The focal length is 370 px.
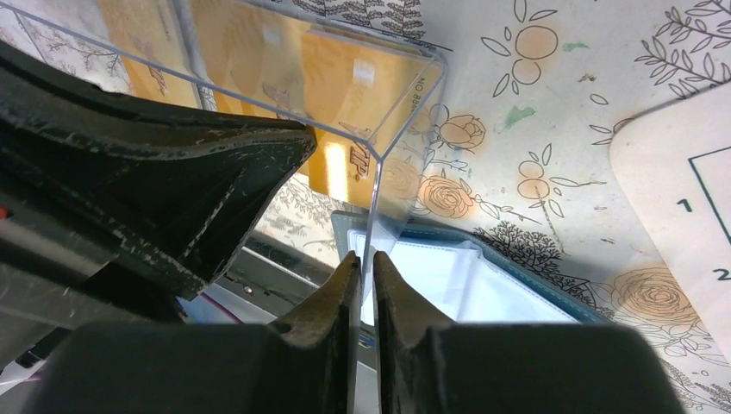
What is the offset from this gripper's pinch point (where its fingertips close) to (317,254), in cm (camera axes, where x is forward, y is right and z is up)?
(13.6, -3.8, -1.5)

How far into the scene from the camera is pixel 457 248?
0.193 meters

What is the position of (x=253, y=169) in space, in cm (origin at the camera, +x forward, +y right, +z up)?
(14.9, -4.6, 1.7)

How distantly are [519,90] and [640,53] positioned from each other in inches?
1.40

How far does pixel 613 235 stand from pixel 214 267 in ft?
0.540

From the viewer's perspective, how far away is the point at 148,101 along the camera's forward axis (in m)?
0.132

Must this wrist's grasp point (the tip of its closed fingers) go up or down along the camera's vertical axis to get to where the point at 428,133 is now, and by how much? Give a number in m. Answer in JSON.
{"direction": "up", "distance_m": 0.051}

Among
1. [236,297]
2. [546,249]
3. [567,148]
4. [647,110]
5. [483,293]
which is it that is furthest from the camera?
[236,297]

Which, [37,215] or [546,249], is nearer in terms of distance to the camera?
[37,215]

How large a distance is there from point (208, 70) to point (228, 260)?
10.4 centimetres

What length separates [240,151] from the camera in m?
0.137

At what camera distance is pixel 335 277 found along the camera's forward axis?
11.2 cm

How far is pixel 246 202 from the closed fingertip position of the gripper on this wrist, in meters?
0.056

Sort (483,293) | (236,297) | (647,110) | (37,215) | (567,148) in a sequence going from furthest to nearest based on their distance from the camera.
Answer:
(236,297), (483,293), (567,148), (647,110), (37,215)

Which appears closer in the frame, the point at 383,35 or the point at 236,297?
the point at 383,35

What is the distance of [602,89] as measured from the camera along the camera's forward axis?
0.393ft

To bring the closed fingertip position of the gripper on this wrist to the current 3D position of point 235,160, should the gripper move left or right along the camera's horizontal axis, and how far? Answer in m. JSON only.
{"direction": "left", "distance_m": 0.049}

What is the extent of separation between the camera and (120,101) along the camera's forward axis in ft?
0.396

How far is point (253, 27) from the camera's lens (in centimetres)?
16.4

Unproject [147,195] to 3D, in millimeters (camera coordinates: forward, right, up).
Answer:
(119, -71, 5)

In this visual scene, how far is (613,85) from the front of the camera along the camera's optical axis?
0.118 m

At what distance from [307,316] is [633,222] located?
0.447ft

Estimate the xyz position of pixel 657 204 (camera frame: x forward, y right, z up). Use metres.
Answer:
(0.136, 0.106, 0.002)

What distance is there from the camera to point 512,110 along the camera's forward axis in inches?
5.46

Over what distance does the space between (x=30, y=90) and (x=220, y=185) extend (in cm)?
6.1

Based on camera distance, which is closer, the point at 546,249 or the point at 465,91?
the point at 465,91
